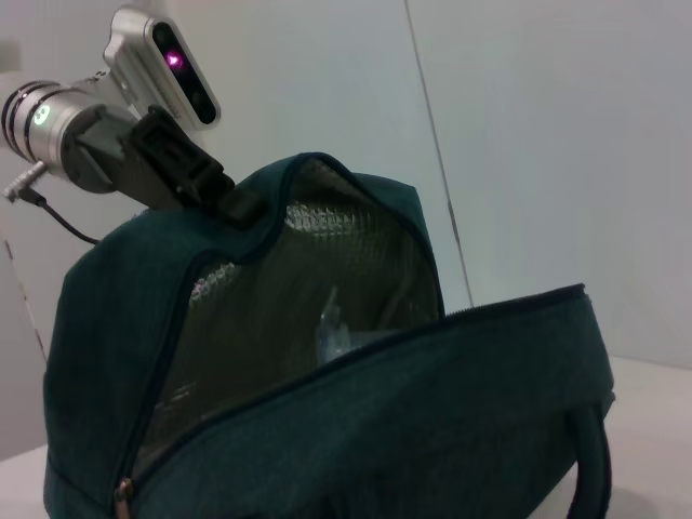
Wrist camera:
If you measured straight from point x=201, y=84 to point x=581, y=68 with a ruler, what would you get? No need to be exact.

297 mm

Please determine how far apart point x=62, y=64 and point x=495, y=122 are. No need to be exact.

961 mm

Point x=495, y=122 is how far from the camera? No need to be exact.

615 mm

